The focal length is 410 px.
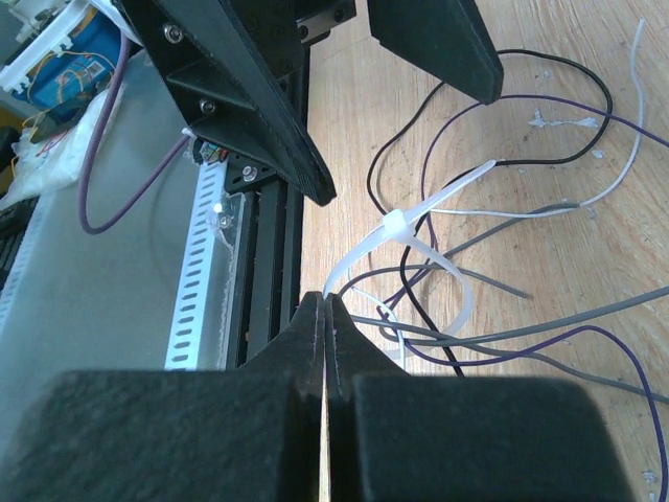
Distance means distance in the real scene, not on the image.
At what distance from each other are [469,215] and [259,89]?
0.598 ft

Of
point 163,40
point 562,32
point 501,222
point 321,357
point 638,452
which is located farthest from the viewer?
point 562,32

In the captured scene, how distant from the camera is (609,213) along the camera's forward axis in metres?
0.222

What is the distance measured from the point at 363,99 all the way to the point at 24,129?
77.5 centimetres

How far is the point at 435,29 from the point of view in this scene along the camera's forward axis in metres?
0.150

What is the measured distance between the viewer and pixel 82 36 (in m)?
0.658

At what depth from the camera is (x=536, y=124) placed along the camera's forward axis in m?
0.266

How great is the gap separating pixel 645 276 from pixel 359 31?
335 millimetres

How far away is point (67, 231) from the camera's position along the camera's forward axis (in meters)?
0.552

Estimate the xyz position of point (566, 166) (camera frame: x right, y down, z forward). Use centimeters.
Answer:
(13.8, -5.2, 24.5)

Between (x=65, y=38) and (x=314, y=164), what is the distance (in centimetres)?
76.0

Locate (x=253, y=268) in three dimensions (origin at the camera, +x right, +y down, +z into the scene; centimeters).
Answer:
(-7.0, 1.3, 34.8)

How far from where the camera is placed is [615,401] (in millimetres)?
189

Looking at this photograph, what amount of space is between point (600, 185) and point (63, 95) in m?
0.847

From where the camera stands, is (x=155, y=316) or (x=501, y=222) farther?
(x=155, y=316)

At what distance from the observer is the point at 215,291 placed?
350 mm

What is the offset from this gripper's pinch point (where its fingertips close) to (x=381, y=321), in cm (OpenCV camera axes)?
(3.4, 2.6, 11.4)

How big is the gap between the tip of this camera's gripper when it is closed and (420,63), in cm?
10.6

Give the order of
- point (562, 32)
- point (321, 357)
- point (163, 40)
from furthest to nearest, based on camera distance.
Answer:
point (562, 32) > point (163, 40) > point (321, 357)

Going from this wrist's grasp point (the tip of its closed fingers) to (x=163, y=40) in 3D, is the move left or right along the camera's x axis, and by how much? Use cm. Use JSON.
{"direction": "left", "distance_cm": 5.6}

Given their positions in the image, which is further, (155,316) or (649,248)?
(155,316)

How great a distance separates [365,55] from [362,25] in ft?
0.154

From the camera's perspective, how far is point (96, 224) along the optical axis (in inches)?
20.27

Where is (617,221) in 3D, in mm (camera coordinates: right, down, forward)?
(151, -17, 219)

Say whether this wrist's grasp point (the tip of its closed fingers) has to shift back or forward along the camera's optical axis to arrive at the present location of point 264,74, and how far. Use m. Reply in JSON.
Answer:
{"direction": "back", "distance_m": 0.029}

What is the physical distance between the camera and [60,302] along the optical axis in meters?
0.482

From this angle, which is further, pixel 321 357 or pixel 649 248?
pixel 649 248
